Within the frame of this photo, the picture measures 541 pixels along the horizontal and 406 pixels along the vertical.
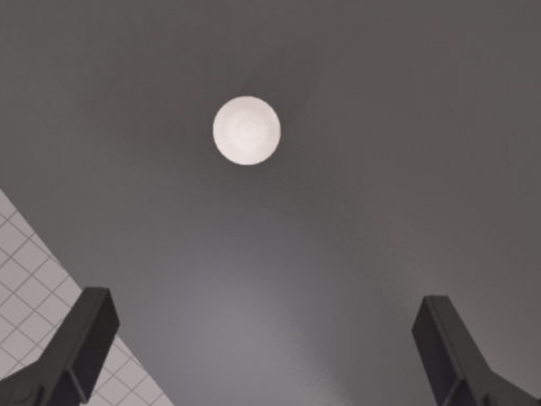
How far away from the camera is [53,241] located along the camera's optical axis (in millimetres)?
244

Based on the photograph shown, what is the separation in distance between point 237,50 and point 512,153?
202 millimetres

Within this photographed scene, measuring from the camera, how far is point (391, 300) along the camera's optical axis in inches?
10.70

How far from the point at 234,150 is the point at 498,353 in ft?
0.826

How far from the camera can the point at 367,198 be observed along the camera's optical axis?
0.259m

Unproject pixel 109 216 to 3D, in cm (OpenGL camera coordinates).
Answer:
(-10.4, -0.9, -24.5)

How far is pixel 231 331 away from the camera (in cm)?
26.4

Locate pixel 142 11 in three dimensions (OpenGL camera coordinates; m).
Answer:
(-0.078, 0.116, -0.229)

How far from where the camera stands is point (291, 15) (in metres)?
0.238

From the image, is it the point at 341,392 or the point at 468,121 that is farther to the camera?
the point at 341,392

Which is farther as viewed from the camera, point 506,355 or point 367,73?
point 506,355

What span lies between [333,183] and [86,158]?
0.160 metres

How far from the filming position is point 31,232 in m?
0.242

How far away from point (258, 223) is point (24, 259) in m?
0.153

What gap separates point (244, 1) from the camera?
0.767 feet

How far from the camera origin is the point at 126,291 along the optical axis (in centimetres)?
25.3

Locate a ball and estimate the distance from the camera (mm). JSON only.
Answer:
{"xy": [247, 130], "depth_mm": 206}
